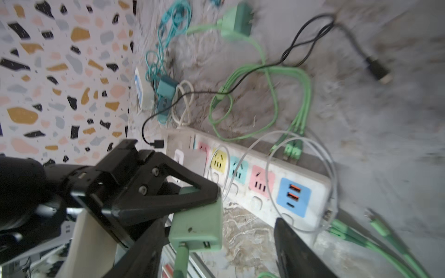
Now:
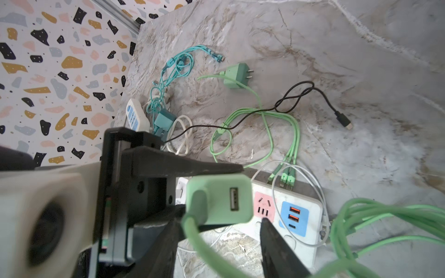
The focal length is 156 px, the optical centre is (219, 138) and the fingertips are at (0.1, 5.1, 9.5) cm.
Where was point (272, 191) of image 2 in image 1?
[271, 166]
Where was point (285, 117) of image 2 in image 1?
[295, 73]
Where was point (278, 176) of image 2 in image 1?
[280, 148]
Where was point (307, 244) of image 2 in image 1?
[306, 228]
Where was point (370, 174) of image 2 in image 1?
[407, 147]
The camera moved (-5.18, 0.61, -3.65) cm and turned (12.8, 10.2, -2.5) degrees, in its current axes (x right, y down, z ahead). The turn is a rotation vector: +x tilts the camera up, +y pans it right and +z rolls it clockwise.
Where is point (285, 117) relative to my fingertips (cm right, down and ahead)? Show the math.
Same point in image 1: (295, 73)
Lens distortion: small
Corrected for the turn = (295, 73) rotated by (-12.8, -10.2, 2.5) degrees = (261, 116)
Shift in x = 261 - 285 = -24 px
Pixels from centre = 261 - 219 = 42 px
Depth = (focal length × move right - pixels from centre × move ahead) / shift = (156 × (-5.18) - 42 × (-3.65)) / (-24) = (-808.08 - (-153.3)) / (-24) = -654.78 / (-24) = 27.3 cm
Right of the camera ≈ 11.7 cm
Down from the camera ≈ -3.3 cm
From the fingertips = (right, down, depth) - fingertips = (11.7, -3.3, 27.3) - (0.1, 5.1, 9.5) = (11.6, -8.4, 17.8) cm
Is that point where the fingertips would close? no
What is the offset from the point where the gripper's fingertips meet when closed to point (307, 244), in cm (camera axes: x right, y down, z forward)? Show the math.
Same point in image 1: (306, 228)
Lens distortion: small
Corrected for the turn = (306, 228) rotated by (-12.8, -10.2, 2.5) degrees = (279, 275)
Shift in y = 275 - 244 = 31 px
Pixels from centre = 275 - 138 = 137 px
Depth = (focal length × move down - pixels from centre × move ahead) / shift = (156 × 0.61 - 137 × (-3.65)) / 31 = (95.16 - (-500.05)) / 31 = 595.21 / 31 = 19.2 cm
Right of the camera ≈ 10.9 cm
Down from the camera ≈ 12.2 cm
From the fingertips = (right, down, depth) - fingertips = (10.9, 12.2, 19.2) - (0.1, 5.1, 9.5) = (10.8, 7.1, 9.7) cm
Is that point where the fingertips would close? no
